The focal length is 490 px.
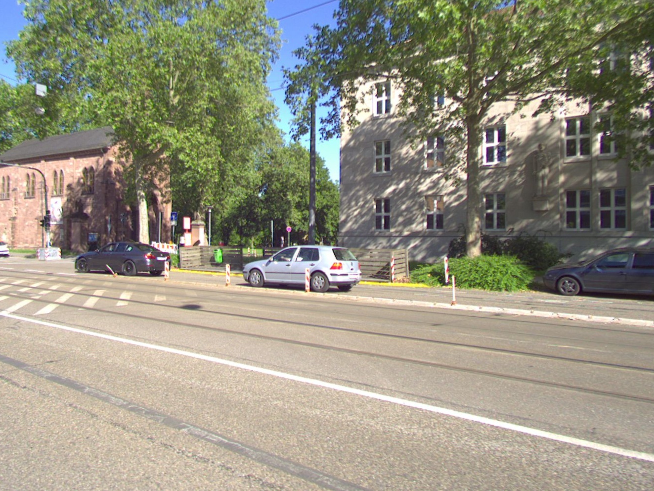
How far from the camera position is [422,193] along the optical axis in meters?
29.5

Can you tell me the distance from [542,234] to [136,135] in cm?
2160

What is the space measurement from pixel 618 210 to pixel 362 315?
19137 mm

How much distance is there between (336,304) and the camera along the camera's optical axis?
520 inches

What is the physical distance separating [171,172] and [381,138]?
15.4 meters

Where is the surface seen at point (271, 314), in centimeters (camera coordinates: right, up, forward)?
(-128, -150, 1111)

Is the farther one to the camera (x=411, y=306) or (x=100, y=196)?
(x=100, y=196)

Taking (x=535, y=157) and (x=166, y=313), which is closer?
(x=166, y=313)

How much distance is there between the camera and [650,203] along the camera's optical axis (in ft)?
80.2

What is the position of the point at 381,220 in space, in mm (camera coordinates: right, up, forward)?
(3274, 1546, 31004)

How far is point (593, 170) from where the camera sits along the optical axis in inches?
999

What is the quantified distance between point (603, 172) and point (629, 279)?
38.2 feet

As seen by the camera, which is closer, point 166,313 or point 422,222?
point 166,313

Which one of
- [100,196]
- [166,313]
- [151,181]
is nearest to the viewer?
[166,313]

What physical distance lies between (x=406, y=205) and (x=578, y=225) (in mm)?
8691

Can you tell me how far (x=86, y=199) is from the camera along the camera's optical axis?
43820mm

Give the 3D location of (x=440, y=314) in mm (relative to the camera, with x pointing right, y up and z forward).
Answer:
(2515, -1502, 11579)

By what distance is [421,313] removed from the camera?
38.7 ft

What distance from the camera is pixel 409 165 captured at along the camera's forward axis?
2993 centimetres

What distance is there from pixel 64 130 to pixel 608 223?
70.9 meters

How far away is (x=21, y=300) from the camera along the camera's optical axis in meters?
12.5

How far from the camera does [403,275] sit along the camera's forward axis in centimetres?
2049

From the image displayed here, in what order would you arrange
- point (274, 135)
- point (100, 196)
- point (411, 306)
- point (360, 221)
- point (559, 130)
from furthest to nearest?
point (274, 135), point (100, 196), point (360, 221), point (559, 130), point (411, 306)
